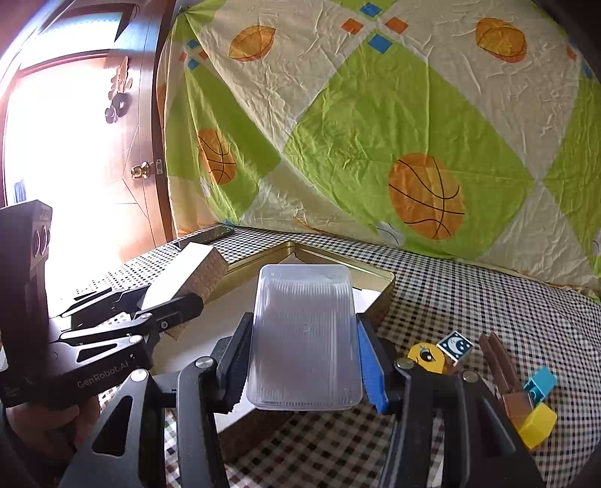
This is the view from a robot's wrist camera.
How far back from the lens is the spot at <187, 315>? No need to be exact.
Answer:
14 centimetres.
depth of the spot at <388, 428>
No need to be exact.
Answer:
14 centimetres.
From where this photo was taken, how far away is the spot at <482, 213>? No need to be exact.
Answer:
32 centimetres.
